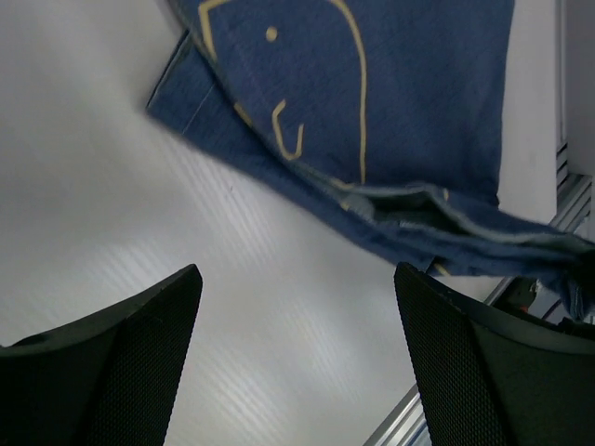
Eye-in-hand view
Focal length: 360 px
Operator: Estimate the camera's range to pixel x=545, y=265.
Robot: 29.5 centimetres
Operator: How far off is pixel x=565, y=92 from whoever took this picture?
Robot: 49.2 centimetres
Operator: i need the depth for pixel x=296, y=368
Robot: 28.5 centimetres
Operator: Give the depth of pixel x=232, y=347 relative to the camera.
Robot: 24.5 centimetres
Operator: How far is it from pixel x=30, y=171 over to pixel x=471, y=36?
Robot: 33.2 centimetres
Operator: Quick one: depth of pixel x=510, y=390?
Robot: 6.7 centimetres
